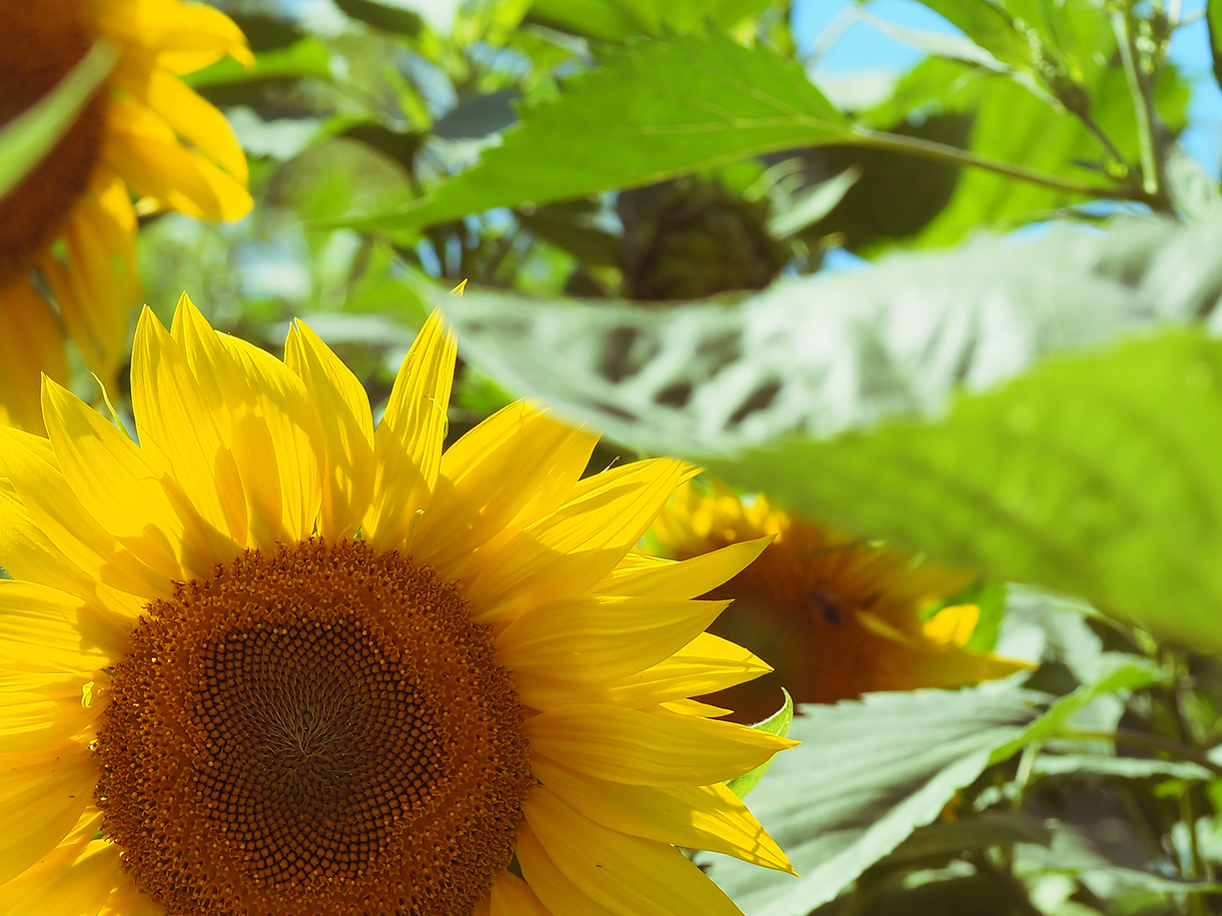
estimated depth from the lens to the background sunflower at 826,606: 0.815 m
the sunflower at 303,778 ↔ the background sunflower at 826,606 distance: 0.218 m
